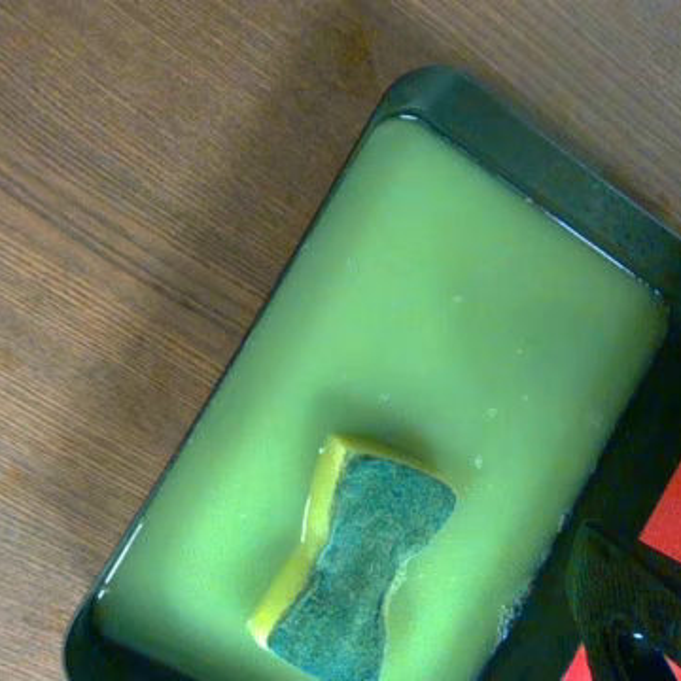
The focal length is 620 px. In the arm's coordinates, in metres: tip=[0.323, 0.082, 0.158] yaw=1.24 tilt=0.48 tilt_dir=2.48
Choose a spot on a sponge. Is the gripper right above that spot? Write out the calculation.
Sponge: pixel (381, 504)
Spot straight below the gripper: (204, 420)
Offset right in the image ≈ 0.069 m
Offset up in the image ≈ -0.032 m
Image right, in the arm's axes = (cos(yaw), sin(yaw)) = (cos(1.24), sin(1.24)) = (0.325, 0.946)
Image up, in the arm's axes = (-sin(yaw), cos(yaw)) = (-0.946, 0.325)
Move = offset right × image right + offset up × image up = 0.069 × (0.325, 0.946) + (-0.032) × (-0.946, 0.325) = (0.053, 0.055) m
New position = tip + move = (0.323, 0.082) + (0.053, 0.055) = (0.376, 0.137) m
Length of the move = √(0.053² + 0.055²) = 0.076 m
Lined up (within 0.02 m)? 0.076 ≥ 0.02, so no
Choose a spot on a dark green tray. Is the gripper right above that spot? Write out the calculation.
Dark green tray: pixel (436, 95)
Spot straight below the gripper: (204, 420)
Offset right in the image ≈ 0.090 m
Offset up in the image ≈ 0.132 m
Image right, in the arm's axes = (cos(yaw), sin(yaw)) = (cos(1.24), sin(1.24)) = (0.325, 0.946)
Image up, in the arm's axes = (-sin(yaw), cos(yaw)) = (-0.946, 0.325)
Move = offset right × image right + offset up × image up = 0.090 × (0.325, 0.946) + 0.132 × (-0.946, 0.325) = (-0.096, 0.128) m
New position = tip + move = (0.323, 0.082) + (-0.096, 0.128) = (0.227, 0.210) m
Length of the move = √((-0.096)² + 0.128²) = 0.160 m
Lined up (within 0.02 m)? 0.160 ≥ 0.02, so no
